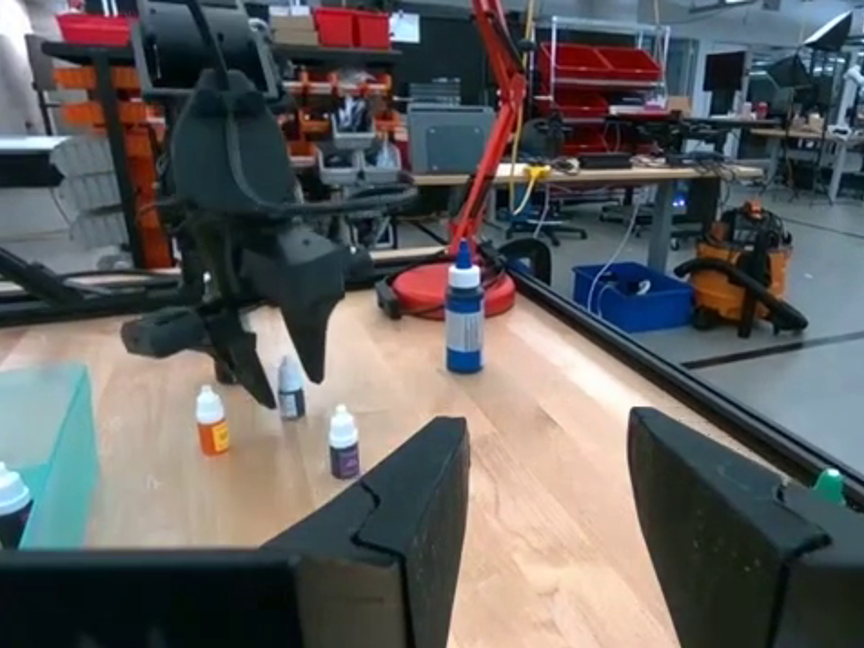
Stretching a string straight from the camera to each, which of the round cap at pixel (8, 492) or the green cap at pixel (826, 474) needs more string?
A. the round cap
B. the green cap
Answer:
A
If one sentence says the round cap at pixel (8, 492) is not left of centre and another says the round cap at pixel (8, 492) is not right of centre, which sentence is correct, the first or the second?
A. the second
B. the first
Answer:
A
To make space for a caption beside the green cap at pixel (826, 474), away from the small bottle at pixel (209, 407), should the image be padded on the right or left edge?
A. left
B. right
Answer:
B
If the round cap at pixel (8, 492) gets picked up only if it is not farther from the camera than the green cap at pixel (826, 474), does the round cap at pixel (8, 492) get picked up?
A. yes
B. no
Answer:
B
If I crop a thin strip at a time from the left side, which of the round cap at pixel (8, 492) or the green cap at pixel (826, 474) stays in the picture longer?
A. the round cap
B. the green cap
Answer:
B
